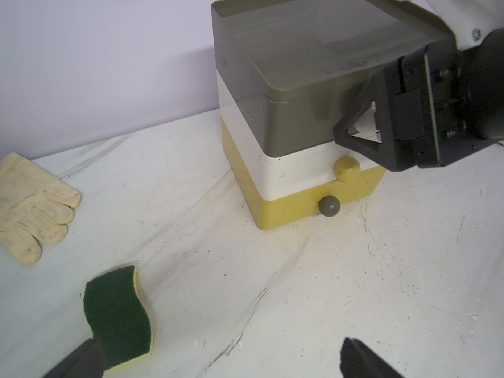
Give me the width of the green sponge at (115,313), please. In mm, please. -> 69 mm
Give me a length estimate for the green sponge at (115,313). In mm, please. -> 111 mm
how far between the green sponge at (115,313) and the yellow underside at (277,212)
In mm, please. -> 244 mm
